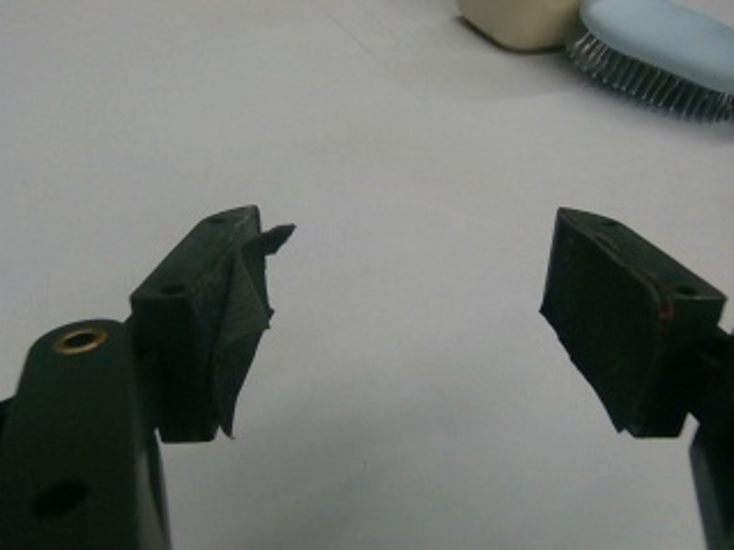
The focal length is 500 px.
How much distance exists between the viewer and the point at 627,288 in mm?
82

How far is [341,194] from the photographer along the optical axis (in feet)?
0.686

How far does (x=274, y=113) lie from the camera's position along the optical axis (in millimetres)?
247

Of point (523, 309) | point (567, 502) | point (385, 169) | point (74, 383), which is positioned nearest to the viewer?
point (74, 383)

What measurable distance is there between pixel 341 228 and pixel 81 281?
91mm

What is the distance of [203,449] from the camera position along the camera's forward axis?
0.426ft

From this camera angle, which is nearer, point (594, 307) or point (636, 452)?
point (594, 307)

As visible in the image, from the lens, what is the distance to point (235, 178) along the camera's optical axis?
209 millimetres

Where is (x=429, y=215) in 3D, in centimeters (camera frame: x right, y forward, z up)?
(2.6, 20.7, 2.5)

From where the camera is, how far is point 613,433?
14.6cm

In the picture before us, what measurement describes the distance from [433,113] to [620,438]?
0.184 metres

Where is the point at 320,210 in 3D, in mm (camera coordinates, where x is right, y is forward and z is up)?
(-18, 201, 26)

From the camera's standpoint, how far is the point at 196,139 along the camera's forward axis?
225 mm

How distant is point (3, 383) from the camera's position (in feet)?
0.447

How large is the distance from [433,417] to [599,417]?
0.052 metres

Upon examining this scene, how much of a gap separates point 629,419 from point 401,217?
5.24 inches

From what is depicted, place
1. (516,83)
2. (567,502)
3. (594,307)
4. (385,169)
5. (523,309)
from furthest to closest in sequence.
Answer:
(516,83) → (385,169) → (523,309) → (567,502) → (594,307)

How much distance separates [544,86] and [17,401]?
315 mm

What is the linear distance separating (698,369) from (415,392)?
84 millimetres

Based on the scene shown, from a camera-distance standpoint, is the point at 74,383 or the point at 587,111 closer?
the point at 74,383

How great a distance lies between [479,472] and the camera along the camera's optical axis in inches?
5.26

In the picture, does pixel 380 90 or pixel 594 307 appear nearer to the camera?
pixel 594 307

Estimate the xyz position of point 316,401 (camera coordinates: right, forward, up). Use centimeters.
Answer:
(-1.4, 14.3, -3.6)
